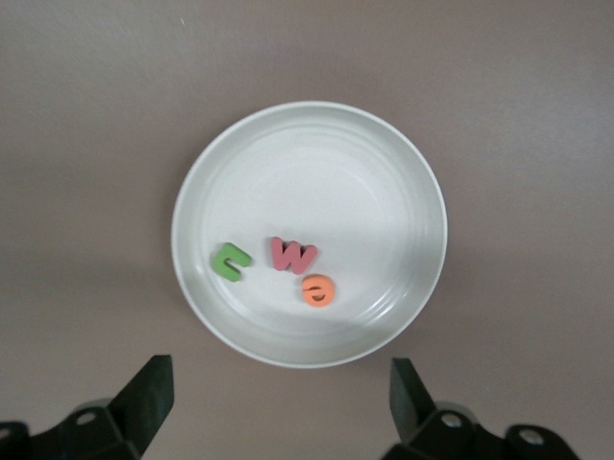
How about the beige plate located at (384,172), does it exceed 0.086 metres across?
Yes

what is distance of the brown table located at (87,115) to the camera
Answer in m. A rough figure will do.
0.26 metres

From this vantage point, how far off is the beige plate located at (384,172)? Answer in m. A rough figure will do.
0.27 metres

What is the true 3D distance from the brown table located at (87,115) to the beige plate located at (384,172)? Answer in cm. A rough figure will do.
21 centimetres

